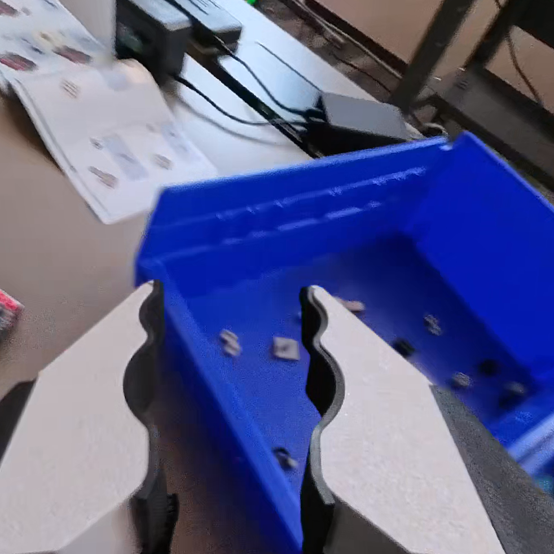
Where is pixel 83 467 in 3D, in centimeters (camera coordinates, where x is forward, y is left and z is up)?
(6.9, 3.2, -3.2)

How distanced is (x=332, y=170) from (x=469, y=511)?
0.925 ft

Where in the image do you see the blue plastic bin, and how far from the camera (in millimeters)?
(283,211), 327 millimeters

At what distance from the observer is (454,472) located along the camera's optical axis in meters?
0.075

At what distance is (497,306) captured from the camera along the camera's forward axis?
0.409 metres

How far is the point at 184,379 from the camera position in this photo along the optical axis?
0.269 m

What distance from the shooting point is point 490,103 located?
195.0cm

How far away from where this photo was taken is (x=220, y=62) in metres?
0.573

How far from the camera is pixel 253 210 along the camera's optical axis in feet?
1.009

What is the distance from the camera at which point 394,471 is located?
0.074 m

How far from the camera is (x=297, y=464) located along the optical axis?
281mm

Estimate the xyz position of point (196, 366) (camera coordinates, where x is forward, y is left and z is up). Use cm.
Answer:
(24.9, 4.7, -5.2)
